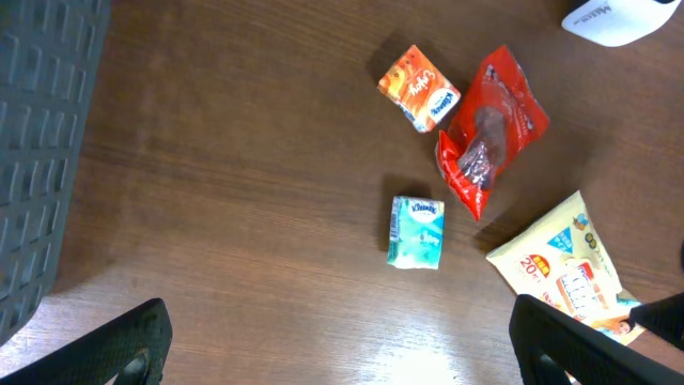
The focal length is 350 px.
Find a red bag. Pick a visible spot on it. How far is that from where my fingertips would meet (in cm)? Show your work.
Where the fingertips would meet: pixel (339, 316), depth ≈ 9.5 cm
Red bag: pixel (499, 122), depth ≈ 36.7 cm
Ahead = object depth - fingertip depth = 36.7 - 9.5 = 27.2 cm
Right of the fingertips ≈ 16.7 cm
Down from the fingertips ≈ -10.9 cm
Distance = √(ahead² + right² + down²) = √(27.2² + 16.7² + (-10.9)²) = 33.7 cm
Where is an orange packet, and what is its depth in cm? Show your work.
Position in the image: (414, 85)
Opposite edges: (394, 64), (443, 116)
Span in the image = √((443 - 394)² + (116 - 64)²) = 71 px
Actual span ≈ 7.3 cm
Distance = focal length × actual span / span in the image = 350 × 7.3 / 71 = 36.0 cm
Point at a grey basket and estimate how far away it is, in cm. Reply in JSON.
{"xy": [53, 30], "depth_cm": 23.6}
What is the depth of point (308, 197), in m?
0.372
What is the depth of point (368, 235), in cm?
38.9
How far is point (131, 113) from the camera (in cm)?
33.1
